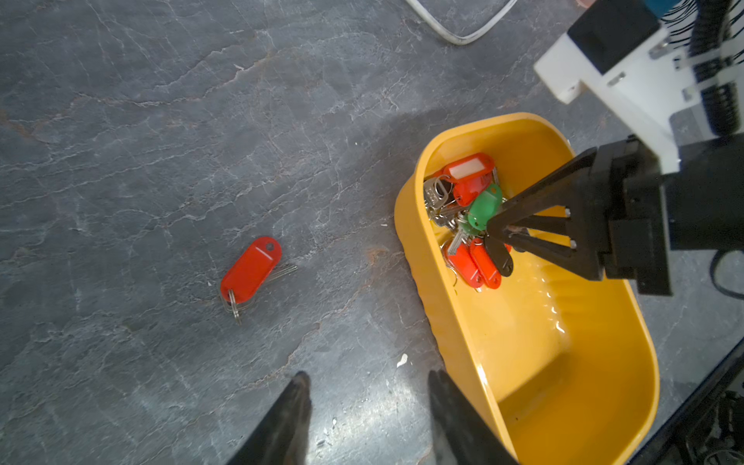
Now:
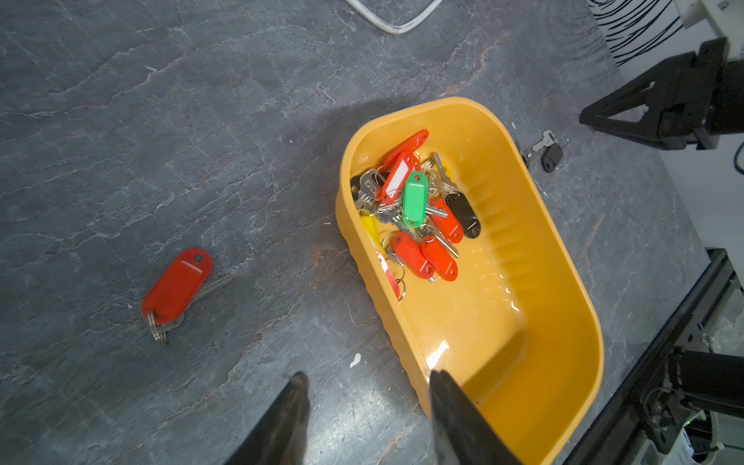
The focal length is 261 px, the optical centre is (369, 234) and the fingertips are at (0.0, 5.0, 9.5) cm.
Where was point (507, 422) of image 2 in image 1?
[548, 444]
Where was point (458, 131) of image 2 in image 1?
[524, 146]
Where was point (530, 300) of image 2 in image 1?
[576, 323]
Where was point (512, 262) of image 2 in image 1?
[560, 283]
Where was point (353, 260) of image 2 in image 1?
[406, 262]
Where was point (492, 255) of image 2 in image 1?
[540, 272]
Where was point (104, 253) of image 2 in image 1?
[191, 233]
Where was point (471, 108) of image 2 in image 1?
[540, 124]
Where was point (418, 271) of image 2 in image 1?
[468, 279]
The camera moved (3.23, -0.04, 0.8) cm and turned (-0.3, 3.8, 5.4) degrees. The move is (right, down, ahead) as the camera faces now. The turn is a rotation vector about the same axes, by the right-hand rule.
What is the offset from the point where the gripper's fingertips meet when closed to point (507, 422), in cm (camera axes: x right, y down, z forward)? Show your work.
Same point in image 1: (548, 444)
Lens distortion: small
Without the rotation = (548, 444) rotated by (0.3, -3.8, -5.4) degrees = (541, 417)
Parallax in x = 541 - 507 = 34 px
Pixels from centre = 541 - 369 = 172 px
Depth = (focal length * move right - pixels from centre * move ahead) / parallax = (261 * 3.23 - 172 * 0.8) / 34 = (843.03 - 137.6) / 34 = 705.43 / 34 = 20.7 cm
Right of the camera ≈ 11.0 cm
Down from the camera ≈ 14.0 cm
Offset = (right, down, depth) - fingertips = (11.0, 14.0, 20.7) - (0.0, 5.0, 9.5) = (11.0, 9.0, 11.2) cm
If I closed now, would that point be between the fingertips? no
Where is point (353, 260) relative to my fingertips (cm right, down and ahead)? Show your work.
Same point in image 1: (406, 262)
Lens distortion: small
Without the rotation = (406, 262) rotated by (0.3, -3.8, -5.4) degrees = (391, 258)
Parallax in x = 391 - 353 = 38 px
Pixels from centre = 391 - 369 = 22 px
Depth = (focal length * move right - pixels from centre * move ahead) / parallax = (261 * 3.23 - 22 * 0.8) / 38 = (843.03 - 17.6) / 38 = 825.43 / 38 = 21.7 cm
Right of the camera ≈ -1.4 cm
Down from the camera ≈ 2.0 cm
Offset = (right, down, depth) - fingertips = (-1.4, 2.0, 21.7) - (0.0, 5.0, 9.5) = (-1.4, -3.0, 12.2) cm
If I closed now, would that point be between the fingertips? no
